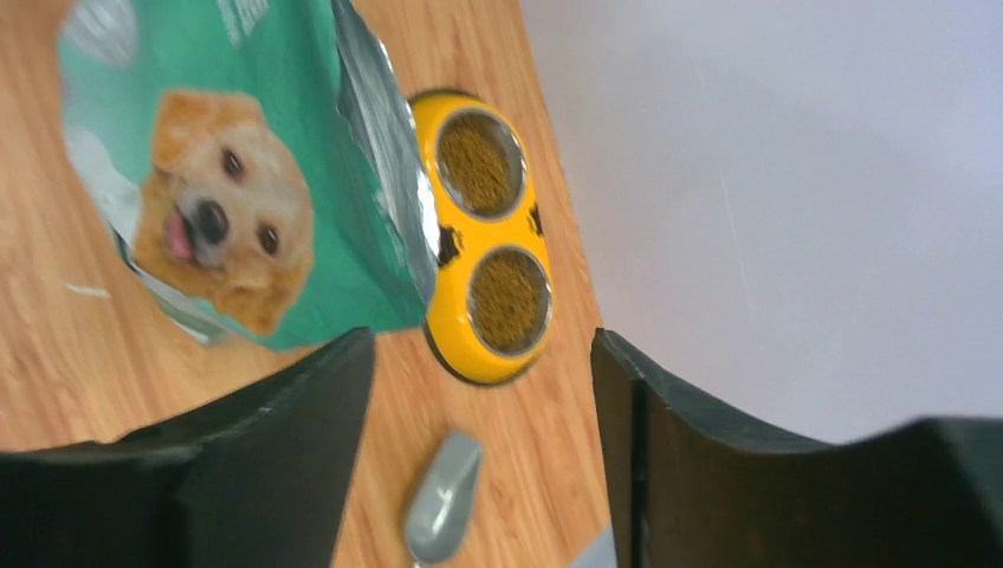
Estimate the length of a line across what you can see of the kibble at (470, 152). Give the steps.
Real size ≈ 12.5 cm
Endpoints: (454, 119), (499, 212)
Size in pixels = √((499 - 454)² + (212 - 119)²) = 103 px
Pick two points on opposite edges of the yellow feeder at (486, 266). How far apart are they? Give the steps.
Real size ≈ 35.5 cm
Endpoints: (476, 98), (494, 385)
Size in pixels = √((494 - 476)² + (385 - 98)²) = 288 px
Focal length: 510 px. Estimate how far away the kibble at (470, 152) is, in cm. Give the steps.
Distance = focal length × real size / size in pixels = 510 × 12.5 / 103 = 61.9 cm
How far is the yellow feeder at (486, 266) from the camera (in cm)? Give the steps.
Distance = focal length × real size / size in pixels = 510 × 35.5 / 288 = 62.9 cm
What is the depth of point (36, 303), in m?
0.383
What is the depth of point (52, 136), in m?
0.396
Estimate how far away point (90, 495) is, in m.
0.050
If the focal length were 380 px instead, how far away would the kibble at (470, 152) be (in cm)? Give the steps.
Distance = focal length × real size / size in pixels = 380 × 12.5 / 103 = 46.1 cm
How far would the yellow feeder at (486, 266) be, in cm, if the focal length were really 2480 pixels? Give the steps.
Distance = focal length × real size / size in pixels = 2480 × 35.5 / 288 = 305.7 cm
